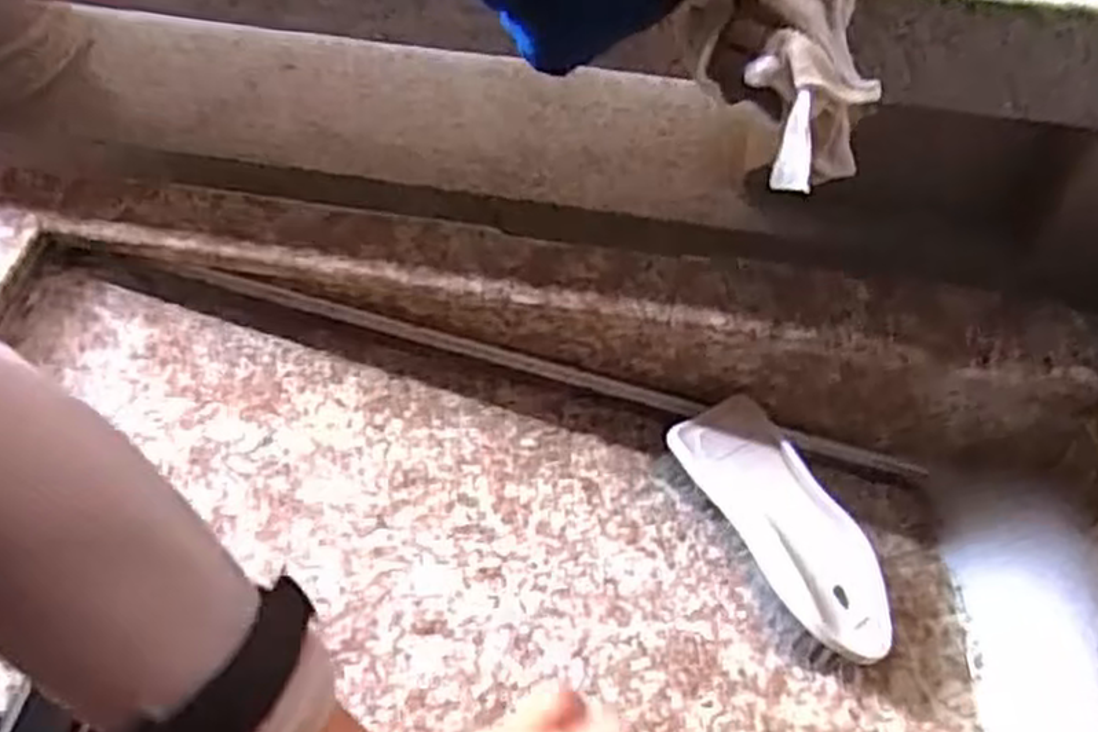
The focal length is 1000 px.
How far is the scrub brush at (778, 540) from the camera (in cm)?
49.4
